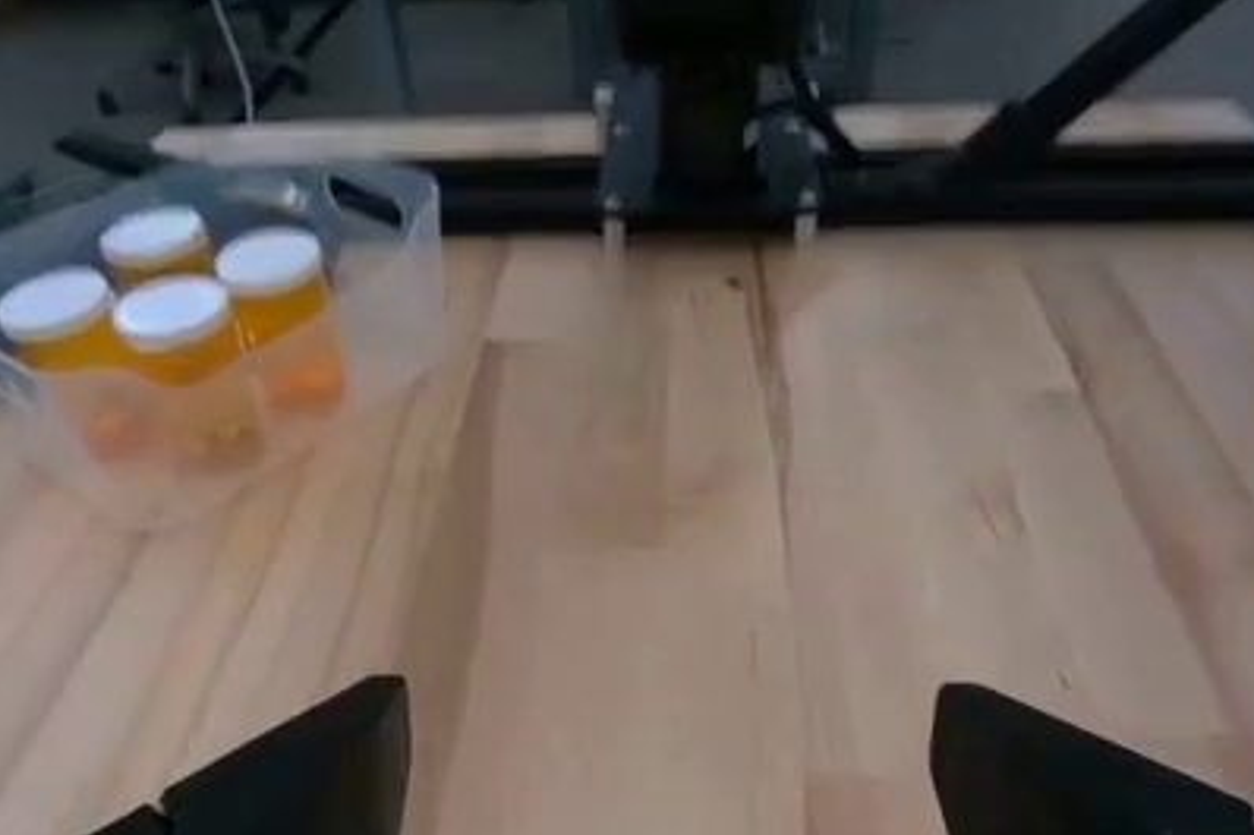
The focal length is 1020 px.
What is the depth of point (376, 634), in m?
0.37
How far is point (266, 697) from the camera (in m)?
0.35
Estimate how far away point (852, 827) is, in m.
0.30
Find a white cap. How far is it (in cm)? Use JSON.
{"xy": [266, 263], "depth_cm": 43.5}
